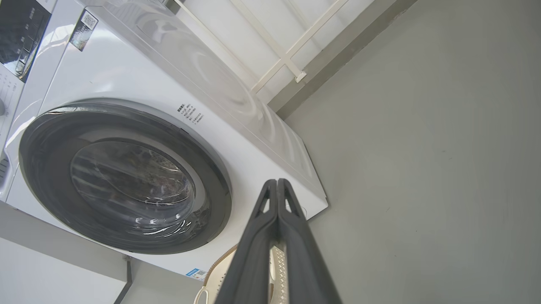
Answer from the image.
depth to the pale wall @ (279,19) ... 1029mm
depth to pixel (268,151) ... 492mm
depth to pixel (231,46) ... 1067mm
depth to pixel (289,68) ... 1129mm
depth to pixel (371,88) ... 802mm
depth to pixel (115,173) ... 517mm
